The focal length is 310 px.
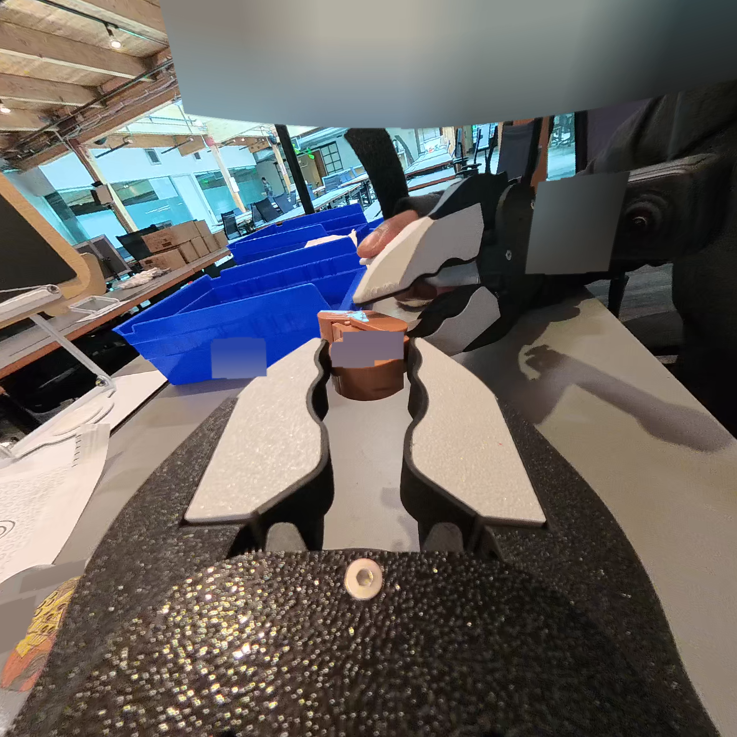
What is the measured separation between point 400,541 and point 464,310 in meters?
0.141

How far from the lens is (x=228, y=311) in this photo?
0.351 m

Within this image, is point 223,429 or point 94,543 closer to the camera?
point 223,429

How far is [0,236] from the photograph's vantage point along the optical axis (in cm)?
40.6

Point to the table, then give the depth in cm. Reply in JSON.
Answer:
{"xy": [598, 458], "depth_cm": 19.4}

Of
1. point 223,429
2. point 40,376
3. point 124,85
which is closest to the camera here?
point 223,429

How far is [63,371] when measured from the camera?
1.560 m

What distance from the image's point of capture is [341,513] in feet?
0.688

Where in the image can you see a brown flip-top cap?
(369, 359)

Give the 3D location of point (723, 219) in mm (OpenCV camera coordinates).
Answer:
(158, -66, 138)

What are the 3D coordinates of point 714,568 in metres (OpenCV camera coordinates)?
(0.155, 0.089, 0.138)

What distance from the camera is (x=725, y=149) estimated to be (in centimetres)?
20.6

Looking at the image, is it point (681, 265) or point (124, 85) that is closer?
point (681, 265)

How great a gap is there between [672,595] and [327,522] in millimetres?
176

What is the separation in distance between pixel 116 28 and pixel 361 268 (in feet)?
21.307

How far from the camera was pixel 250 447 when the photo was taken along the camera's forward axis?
76 millimetres

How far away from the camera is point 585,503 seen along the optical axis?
0.065m

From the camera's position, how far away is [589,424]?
0.707 feet

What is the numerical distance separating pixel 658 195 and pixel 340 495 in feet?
0.804
